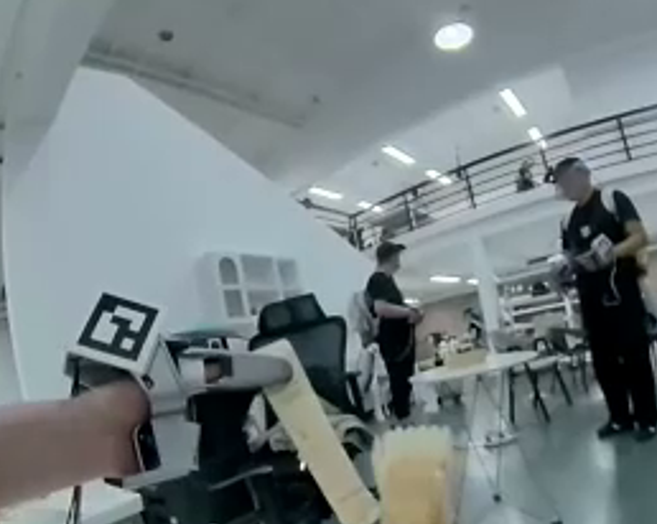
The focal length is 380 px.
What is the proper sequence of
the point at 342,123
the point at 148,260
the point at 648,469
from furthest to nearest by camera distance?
the point at 342,123 > the point at 148,260 > the point at 648,469

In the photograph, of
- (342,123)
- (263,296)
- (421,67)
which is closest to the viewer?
(263,296)

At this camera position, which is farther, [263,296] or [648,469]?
[263,296]

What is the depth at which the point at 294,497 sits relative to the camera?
1805 mm

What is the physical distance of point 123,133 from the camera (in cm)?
330.6

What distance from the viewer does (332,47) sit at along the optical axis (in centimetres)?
641.7

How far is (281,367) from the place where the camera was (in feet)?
1.20

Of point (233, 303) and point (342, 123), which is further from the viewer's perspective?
point (342, 123)

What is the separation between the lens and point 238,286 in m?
3.44

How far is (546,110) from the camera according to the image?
21.772 feet

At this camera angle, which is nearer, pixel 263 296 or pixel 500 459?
pixel 500 459

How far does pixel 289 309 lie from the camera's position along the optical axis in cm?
202.0

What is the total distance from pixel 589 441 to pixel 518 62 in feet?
20.43

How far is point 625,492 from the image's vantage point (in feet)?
3.45

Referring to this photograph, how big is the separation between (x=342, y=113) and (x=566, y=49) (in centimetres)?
407.1

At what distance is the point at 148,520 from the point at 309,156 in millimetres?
7811

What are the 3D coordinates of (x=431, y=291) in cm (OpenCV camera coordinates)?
(196.0, 51.5, 726.1)

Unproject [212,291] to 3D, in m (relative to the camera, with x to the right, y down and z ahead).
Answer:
(-0.971, 0.219, 3.305)

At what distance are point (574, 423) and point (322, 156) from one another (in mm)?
7406

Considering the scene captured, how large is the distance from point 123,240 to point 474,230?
16.567 ft

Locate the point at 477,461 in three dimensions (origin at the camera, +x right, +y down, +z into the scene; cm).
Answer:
(85.3, 114.8, 190.5)

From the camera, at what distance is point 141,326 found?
0.31 meters

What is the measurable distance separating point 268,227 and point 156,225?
3.936 ft
